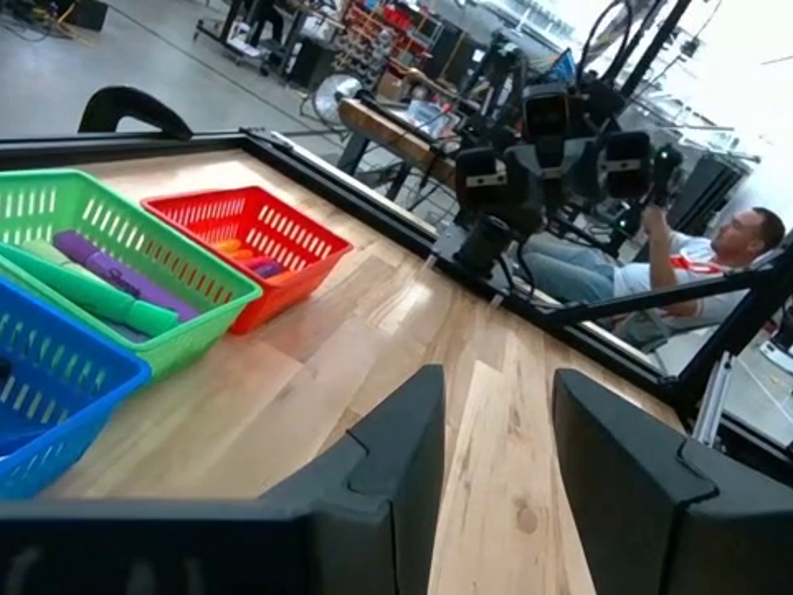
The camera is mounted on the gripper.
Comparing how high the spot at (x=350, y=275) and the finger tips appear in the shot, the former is higher.
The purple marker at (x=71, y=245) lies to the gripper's left.
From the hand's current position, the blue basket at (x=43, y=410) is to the left.
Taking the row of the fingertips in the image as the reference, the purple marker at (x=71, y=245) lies above it.
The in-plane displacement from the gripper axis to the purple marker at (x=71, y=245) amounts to 25.3 centimeters to the left and 2.4 centimeters down.
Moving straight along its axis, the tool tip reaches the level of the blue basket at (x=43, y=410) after 11.8 centimeters.
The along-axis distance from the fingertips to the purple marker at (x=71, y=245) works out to 22.6 centimeters.
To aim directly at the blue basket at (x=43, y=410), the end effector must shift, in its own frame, down.
